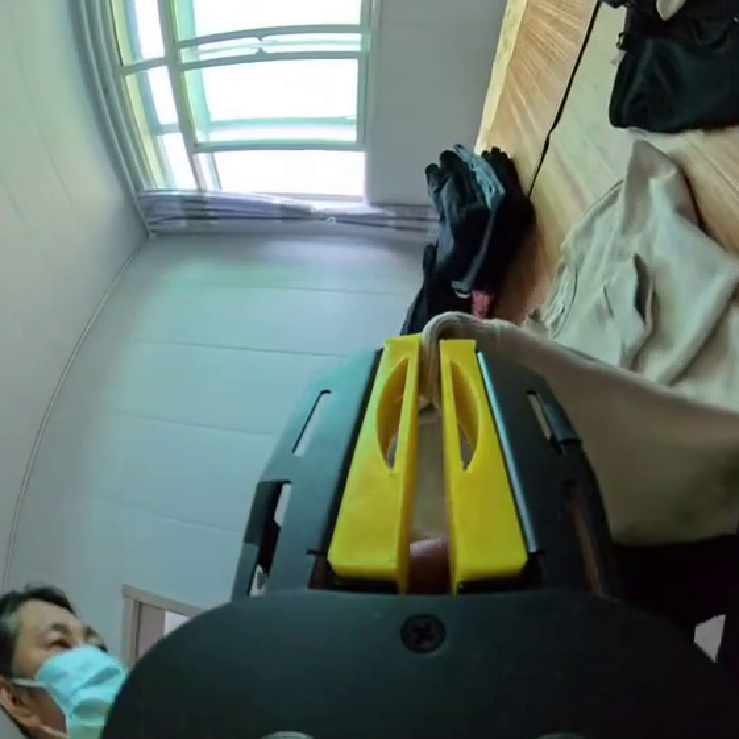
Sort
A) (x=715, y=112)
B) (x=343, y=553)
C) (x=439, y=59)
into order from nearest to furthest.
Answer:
(x=343, y=553) < (x=715, y=112) < (x=439, y=59)

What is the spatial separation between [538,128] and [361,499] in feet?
2.750

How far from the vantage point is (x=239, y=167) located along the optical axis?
2.216m

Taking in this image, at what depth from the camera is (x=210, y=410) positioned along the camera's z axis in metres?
1.803

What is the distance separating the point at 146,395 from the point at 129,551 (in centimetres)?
80.8

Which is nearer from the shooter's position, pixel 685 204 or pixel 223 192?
pixel 685 204

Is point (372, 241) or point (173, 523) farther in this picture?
point (372, 241)

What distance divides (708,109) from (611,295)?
0.215m

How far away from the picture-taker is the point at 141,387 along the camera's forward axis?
1.879m

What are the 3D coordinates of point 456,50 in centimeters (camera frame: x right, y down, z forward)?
(34.6, -151.4, 132.2)

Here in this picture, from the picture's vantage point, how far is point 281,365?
192.3cm

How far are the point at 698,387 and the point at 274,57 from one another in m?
2.217

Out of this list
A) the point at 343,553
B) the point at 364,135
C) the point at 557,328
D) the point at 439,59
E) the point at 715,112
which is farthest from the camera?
the point at 364,135

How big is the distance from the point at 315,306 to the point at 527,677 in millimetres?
2139

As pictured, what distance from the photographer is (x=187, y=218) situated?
7.886ft

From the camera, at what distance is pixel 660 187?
0.822ft

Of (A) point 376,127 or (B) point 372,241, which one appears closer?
(A) point 376,127

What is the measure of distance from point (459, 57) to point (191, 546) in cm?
256.3

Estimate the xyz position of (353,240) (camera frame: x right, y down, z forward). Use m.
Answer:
(-0.122, -0.852, 2.372)

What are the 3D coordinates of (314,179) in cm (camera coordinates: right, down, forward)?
(-39.5, -122.5, 223.0)

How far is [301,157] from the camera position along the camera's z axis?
6.878 ft

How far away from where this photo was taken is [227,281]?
2235mm

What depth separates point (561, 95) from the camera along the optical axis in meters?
0.498
